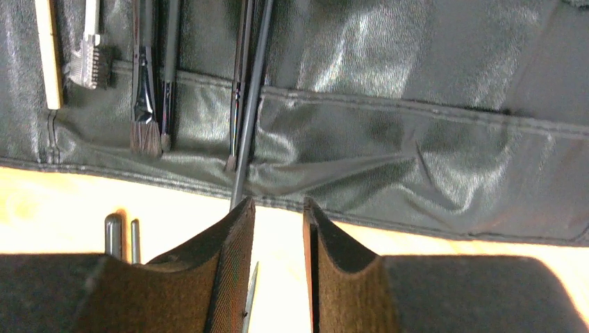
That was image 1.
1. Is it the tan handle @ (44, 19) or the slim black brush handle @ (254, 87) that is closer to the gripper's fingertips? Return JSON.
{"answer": "slim black brush handle"}
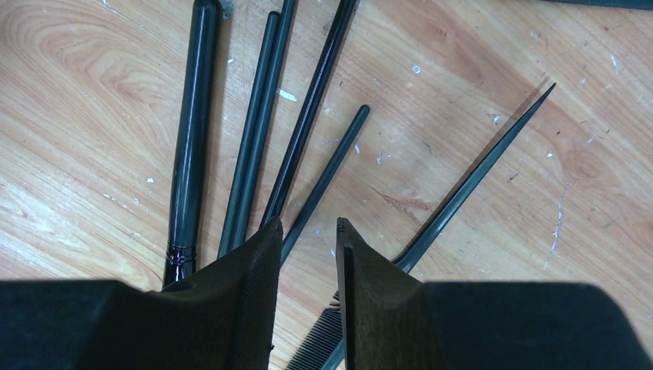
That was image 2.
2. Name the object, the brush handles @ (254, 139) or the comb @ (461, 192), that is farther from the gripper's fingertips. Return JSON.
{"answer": "comb"}
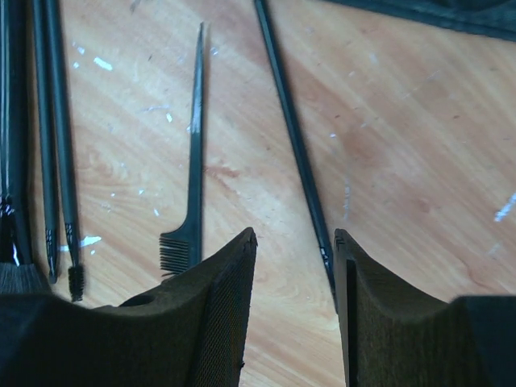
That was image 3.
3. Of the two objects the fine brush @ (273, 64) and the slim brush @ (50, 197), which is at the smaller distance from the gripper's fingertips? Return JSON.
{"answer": "fine brush"}
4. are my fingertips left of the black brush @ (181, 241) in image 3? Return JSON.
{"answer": false}
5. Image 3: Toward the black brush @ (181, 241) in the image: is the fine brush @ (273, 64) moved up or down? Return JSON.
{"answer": "down"}
